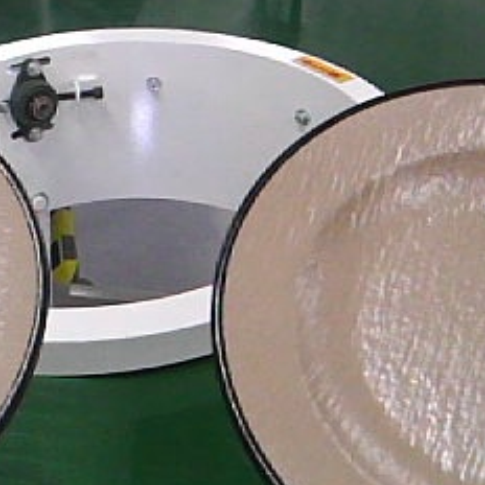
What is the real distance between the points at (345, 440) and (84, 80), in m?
0.939
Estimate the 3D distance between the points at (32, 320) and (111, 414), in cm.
34.9
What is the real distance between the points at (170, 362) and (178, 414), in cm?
4.3
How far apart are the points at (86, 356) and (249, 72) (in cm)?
56.9
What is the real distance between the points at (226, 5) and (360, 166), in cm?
108.4
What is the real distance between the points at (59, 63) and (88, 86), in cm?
4.8
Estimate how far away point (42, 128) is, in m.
1.282
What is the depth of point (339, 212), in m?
0.430
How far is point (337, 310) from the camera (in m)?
0.411
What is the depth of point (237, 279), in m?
0.406
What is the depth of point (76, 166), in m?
1.343
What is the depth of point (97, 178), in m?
1.357
